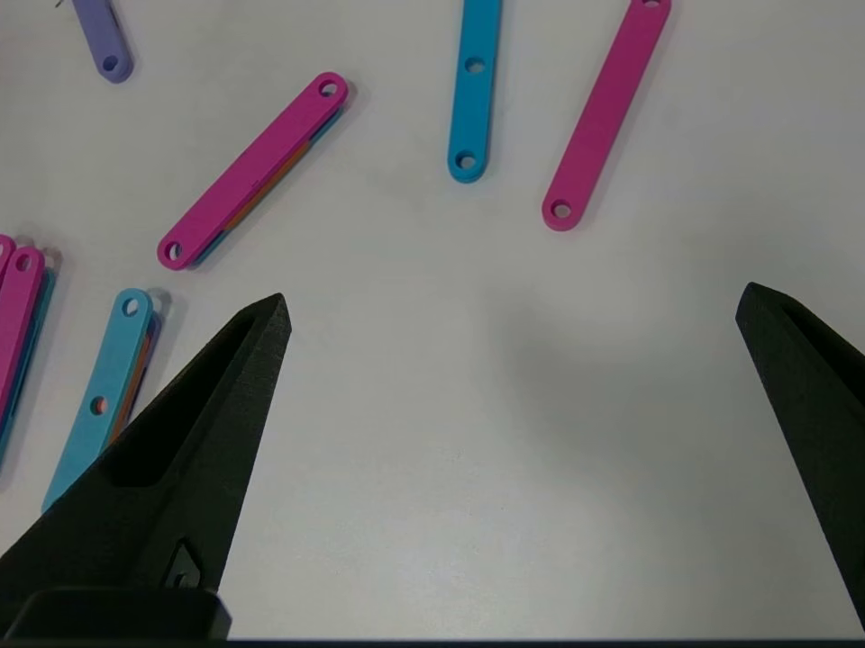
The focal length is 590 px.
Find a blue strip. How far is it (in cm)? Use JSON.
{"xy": [475, 48], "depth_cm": 28.5}
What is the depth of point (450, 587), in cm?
24.5
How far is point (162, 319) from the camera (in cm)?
29.7
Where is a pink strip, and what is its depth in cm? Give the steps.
Pixel: (314, 106)
Endpoints: (163, 264), (341, 77)
Span in pixels = √((341 − 163)² + (264 − 77)²) = 258 px
Actual span ≈ 12.9 cm
Depth = focal length × actual span / span in pixels = 590 × 12.9 / 258 = 29.5 cm
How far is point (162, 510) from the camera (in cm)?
7.5
